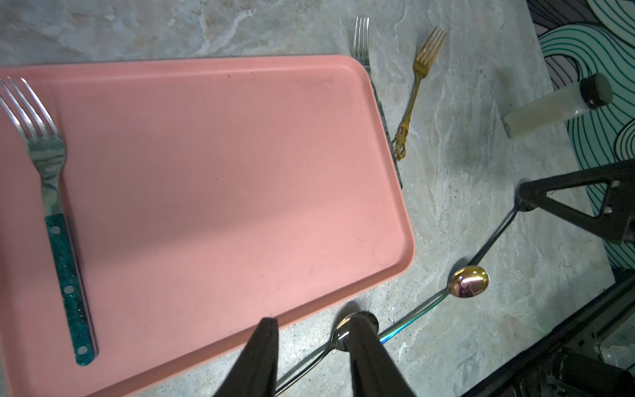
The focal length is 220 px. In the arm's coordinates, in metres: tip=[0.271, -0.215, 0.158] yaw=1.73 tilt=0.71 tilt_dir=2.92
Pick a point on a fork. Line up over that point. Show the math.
Fork: pixel (424, 60)
Going straight down, the gripper lands at: (272, 277)
Offset right in the picture: about 0.225 m
Offset up in the picture: about 0.296 m
Picture right, in the arm's axes = (cos(yaw), sin(yaw)) = (cos(1.73), sin(1.73)) = (-0.159, 0.987)
Picture up, in the arm's axes = (-sin(yaw), cos(yaw)) = (-0.987, -0.159)
Move = offset right * picture right + offset up * picture up = 0.225 * (-0.159, 0.987) + 0.296 * (-0.987, -0.159) = (-0.328, 0.175) m
New position = tip + move = (0.271, -0.215) + (-0.328, 0.175) = (-0.057, -0.040) m
Length of the move = sqrt((-0.328)^2 + 0.175^2) = 0.372 m
Lined up to begin with (within 0.02 m)? 0.372 >= 0.02, so no
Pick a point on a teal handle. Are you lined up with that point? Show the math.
Teal handle: pixel (84, 348)
Going straight down, the gripper lands at: (272, 277)
Offset right in the picture: about -0.148 m
Offset up in the picture: about -0.043 m
Picture right, in the arm's axes = (cos(yaw), sin(yaw)) = (cos(1.73), sin(1.73)) = (-0.159, 0.987)
Picture up, in the arm's axes = (-sin(yaw), cos(yaw)) = (-0.987, -0.159)
Move = offset right * picture right + offset up * picture up = -0.148 * (-0.159, 0.987) + (-0.043) * (-0.987, -0.159) = (0.066, -0.139) m
New position = tip + move = (0.271, -0.215) + (0.066, -0.139) = (0.337, -0.354) m
Length of the move = sqrt(0.066^2 + (-0.139)^2) = 0.154 m
Lined up (within 0.02 m)? 0.154 >= 0.02, so no
